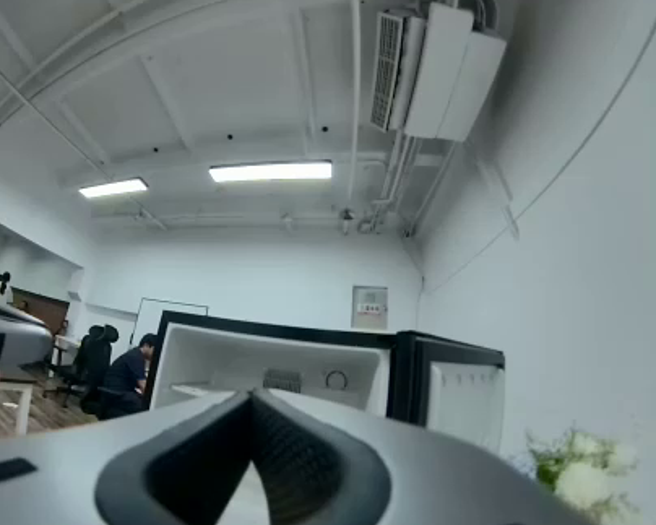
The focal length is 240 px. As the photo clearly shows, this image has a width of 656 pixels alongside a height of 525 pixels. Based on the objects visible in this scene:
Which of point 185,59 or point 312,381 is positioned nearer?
point 312,381

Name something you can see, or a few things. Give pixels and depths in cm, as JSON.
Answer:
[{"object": "fridge", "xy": [286, 366], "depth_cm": 53.3}]

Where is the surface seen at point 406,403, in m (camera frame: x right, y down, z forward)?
(0.106, 0.173, 0.290)

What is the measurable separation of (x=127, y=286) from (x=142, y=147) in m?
2.291

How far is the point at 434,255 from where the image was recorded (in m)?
3.070

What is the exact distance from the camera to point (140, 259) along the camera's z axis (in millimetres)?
3288

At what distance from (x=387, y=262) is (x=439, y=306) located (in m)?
0.944

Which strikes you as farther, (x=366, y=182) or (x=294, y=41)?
(x=366, y=182)

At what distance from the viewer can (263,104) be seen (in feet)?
7.080

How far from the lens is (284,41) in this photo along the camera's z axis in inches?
63.84

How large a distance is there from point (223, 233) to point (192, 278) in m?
0.866

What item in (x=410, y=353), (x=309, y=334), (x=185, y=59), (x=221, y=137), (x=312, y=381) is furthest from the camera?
(x=221, y=137)

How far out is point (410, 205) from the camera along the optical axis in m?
3.318

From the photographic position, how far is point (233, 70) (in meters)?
1.785

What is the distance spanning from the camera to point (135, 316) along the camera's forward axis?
2.981 m

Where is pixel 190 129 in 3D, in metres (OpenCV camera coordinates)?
(-1.482, -1.564, 2.280)

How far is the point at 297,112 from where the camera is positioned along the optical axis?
2.266 meters

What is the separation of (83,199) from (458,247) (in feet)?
18.900
